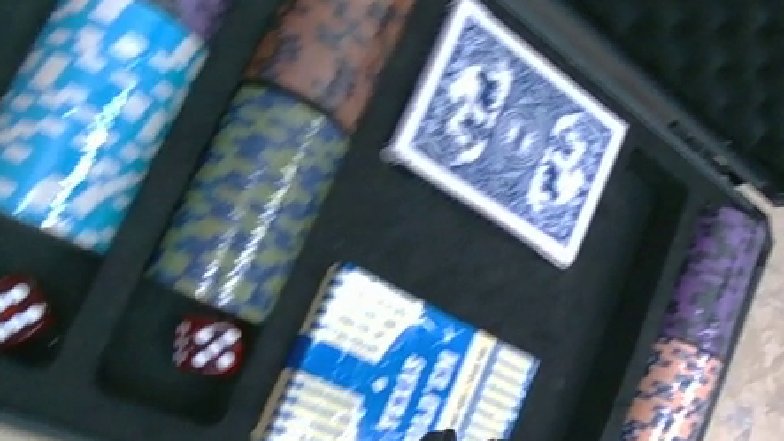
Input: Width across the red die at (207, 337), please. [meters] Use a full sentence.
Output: A gripper closing on the red die at (207, 337) needs an opening of about 0.021 meters.
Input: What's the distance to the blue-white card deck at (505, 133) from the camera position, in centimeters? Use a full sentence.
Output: The blue-white card deck at (505, 133) lies at roughly 28.9 centimeters from the camera.
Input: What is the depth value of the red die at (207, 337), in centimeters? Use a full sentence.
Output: The estimated depth of the red die at (207, 337) from the camera is 24.6 centimeters.
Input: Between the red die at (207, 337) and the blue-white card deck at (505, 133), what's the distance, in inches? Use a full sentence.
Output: The actual distance between the red die at (207, 337) and the blue-white card deck at (505, 133) is close to 5.1 inches.
